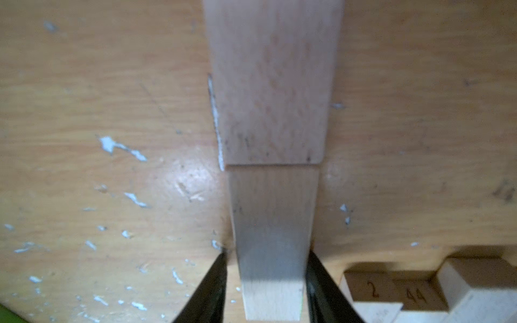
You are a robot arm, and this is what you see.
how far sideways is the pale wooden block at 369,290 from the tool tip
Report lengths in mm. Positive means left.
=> -53
